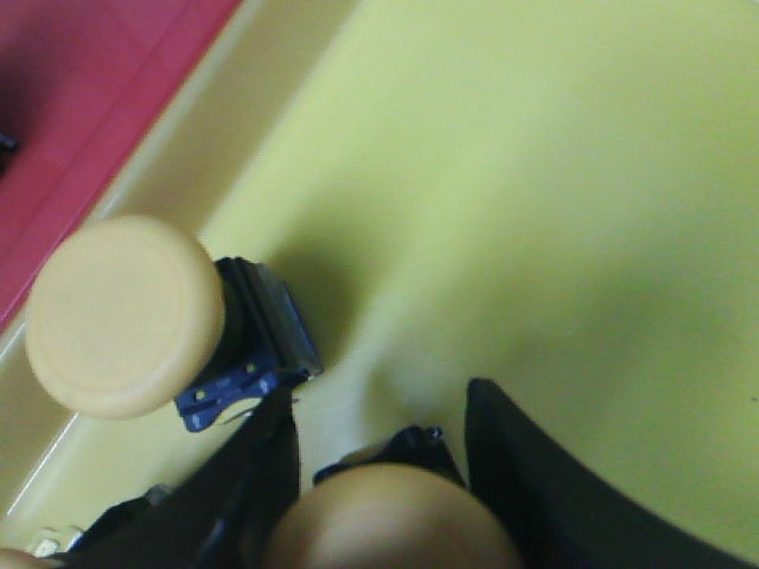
width (the glossy yellow plastic button near (x=125, y=307)): 3.8 centimeters
more distant of the glossy yellow plastic button near (x=125, y=307) / the yellow tray near (x=502, y=190): the yellow tray
